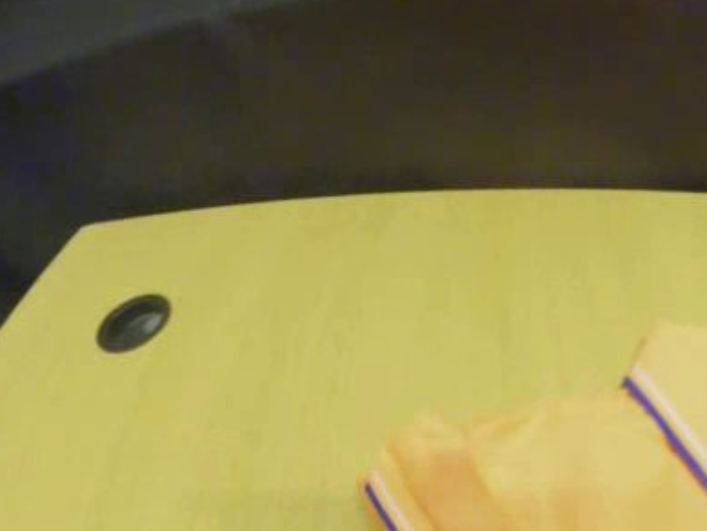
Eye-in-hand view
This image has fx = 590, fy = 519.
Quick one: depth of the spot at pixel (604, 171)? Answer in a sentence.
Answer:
The distance between the lens and the spot at pixel (604, 171) is 428 mm.
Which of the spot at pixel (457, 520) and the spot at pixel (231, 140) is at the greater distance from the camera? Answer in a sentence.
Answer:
Of the pair the spot at pixel (457, 520) and the spot at pixel (231, 140), the one farther out is the spot at pixel (231, 140).
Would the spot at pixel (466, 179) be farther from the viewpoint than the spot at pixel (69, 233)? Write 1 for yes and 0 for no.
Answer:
0
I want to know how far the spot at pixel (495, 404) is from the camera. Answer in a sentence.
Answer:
From where the picture was taken, the spot at pixel (495, 404) is about 272 mm away.
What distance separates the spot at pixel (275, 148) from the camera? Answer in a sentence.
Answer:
The spot at pixel (275, 148) appears at a camera distance of 471 mm.
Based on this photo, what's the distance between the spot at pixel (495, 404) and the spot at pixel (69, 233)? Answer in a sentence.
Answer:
Taking depth into account, the spot at pixel (495, 404) and the spot at pixel (69, 233) are 485 mm apart.
